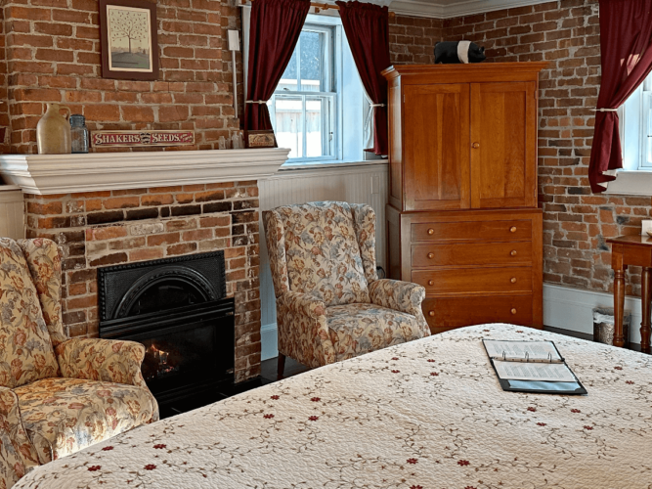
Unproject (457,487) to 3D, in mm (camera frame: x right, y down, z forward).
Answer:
(313, 577, 1733)

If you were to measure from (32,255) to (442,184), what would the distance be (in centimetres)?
300

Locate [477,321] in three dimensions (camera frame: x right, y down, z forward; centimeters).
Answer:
(113, 57, 543)

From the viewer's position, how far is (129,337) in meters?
4.01

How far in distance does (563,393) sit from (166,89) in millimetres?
2820

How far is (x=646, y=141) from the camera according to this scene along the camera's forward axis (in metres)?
5.29

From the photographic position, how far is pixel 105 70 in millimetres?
3882

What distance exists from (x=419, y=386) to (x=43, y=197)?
2226 mm

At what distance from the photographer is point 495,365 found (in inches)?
104

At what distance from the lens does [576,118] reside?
554cm

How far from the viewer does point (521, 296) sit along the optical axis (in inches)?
214

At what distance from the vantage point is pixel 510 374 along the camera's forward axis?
8.32 feet

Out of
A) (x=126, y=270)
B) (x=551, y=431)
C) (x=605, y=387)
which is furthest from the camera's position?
(x=126, y=270)

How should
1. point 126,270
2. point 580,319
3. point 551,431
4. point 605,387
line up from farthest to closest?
point 580,319
point 126,270
point 605,387
point 551,431

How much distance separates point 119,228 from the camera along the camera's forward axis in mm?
3935

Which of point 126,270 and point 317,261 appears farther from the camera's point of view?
point 317,261

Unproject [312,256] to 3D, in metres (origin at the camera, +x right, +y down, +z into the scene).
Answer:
(-0.09, 0.08, 4.67)

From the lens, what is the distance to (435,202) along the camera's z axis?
5359 millimetres

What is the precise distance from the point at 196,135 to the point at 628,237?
296cm

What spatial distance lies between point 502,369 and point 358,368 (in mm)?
517

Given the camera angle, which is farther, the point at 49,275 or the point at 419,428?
the point at 49,275

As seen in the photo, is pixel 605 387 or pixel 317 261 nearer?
pixel 605 387

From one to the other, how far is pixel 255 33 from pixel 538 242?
2.53 metres
